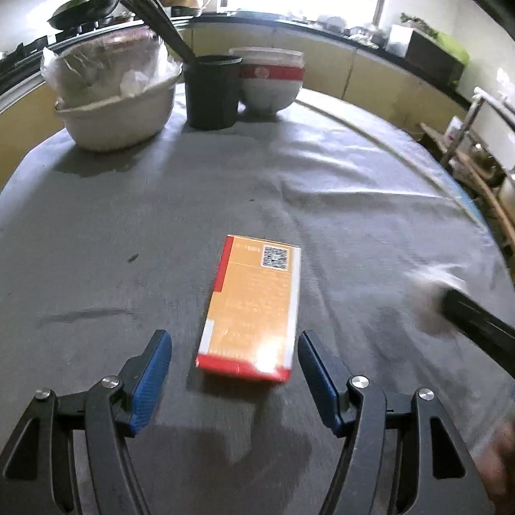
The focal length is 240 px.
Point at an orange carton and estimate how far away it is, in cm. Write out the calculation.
Position in the image: (247, 338)
Endpoints: (210, 301), (297, 316)
Size in pixels = √((297 − 210)² + (316 − 301)²) = 88 px
Real size ≈ 4.6 cm
Depth = focal length × real size ÷ size in pixels = 240 × 4.6 ÷ 88 = 12.5 cm
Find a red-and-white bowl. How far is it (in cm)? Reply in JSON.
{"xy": [271, 74], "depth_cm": 24.3}
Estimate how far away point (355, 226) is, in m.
0.220
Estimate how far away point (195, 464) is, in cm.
11.8
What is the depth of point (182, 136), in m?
0.280
